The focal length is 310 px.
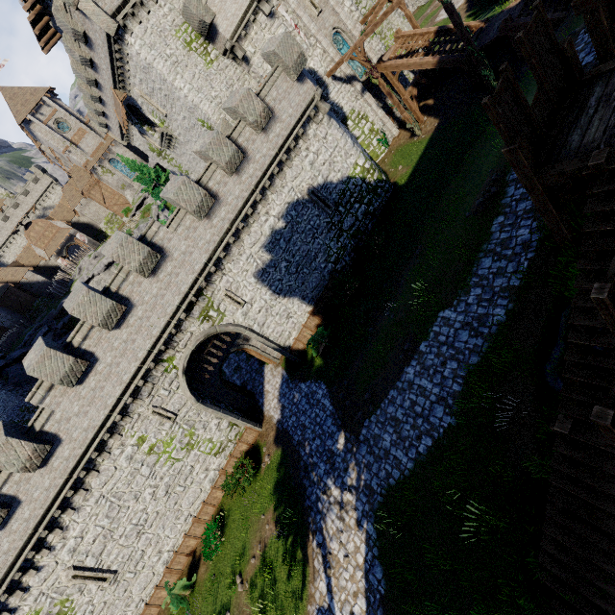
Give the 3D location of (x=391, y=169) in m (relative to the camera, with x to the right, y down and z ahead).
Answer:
(6.79, -11.13, 24.83)

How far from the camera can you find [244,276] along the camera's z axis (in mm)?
18312

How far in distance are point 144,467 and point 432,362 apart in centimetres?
1601

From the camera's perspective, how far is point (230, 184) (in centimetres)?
1691

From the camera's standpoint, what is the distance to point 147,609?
17.5 meters

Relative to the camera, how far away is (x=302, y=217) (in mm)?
19703

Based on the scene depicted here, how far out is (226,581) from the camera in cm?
1516

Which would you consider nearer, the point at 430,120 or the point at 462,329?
the point at 462,329

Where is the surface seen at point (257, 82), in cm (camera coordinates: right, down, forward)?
(-405, -1809, 2469)

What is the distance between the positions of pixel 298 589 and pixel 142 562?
10821 mm

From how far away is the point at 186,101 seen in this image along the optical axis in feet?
76.9

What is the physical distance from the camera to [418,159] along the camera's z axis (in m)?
22.3

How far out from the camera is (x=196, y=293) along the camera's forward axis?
56.1 feet

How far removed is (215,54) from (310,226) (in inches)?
621

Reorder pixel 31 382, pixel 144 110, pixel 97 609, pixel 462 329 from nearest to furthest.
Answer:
pixel 462 329 < pixel 97 609 < pixel 144 110 < pixel 31 382

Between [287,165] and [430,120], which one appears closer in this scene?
[287,165]

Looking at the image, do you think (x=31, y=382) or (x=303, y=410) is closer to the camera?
(x=303, y=410)

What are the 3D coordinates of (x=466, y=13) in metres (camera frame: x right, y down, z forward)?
(14.62, -26.98, 28.27)

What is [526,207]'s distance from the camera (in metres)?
10.6

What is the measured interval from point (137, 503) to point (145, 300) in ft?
36.7

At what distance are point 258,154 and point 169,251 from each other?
7403 millimetres

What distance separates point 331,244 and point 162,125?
843 inches

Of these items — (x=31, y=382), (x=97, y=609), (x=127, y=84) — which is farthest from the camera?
(x=31, y=382)
